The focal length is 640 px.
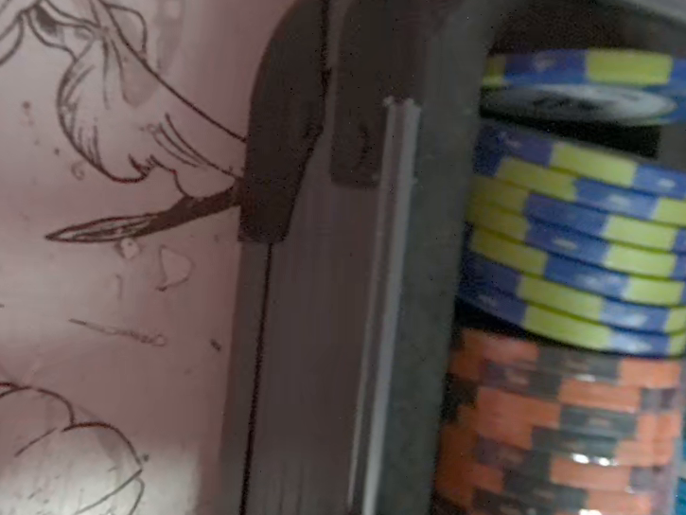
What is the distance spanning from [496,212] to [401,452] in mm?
34

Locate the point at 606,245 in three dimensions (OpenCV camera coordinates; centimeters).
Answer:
(3.4, -0.2, 8.9)

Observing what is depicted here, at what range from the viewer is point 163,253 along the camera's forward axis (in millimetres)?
119

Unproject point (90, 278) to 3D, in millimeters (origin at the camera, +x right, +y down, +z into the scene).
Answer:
(-47, 4, 112)

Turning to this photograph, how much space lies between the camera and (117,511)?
120 mm

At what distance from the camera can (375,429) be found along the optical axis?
8.6 cm

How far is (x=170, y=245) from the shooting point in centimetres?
12.0

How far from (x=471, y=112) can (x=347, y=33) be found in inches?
0.81

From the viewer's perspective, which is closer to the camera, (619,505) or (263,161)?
(619,505)

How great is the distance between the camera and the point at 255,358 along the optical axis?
11.7 centimetres

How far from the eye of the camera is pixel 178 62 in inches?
4.59

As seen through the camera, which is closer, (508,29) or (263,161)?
(508,29)

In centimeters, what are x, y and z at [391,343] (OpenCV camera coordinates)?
(0.6, 1.0, 8.5)

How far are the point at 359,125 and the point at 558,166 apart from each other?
0.090ft

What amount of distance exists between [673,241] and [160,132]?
0.279 ft

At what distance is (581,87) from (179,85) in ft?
0.227

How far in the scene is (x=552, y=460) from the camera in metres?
0.090

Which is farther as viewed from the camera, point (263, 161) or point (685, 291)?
point (263, 161)

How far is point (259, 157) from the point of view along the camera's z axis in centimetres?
11.9

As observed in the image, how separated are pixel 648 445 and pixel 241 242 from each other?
7.5cm

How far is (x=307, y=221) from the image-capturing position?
0.101m
